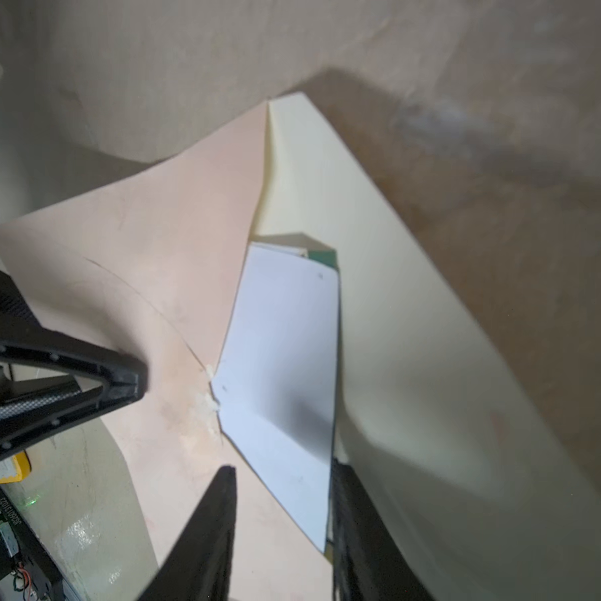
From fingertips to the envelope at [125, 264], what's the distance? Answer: 3.5 inches
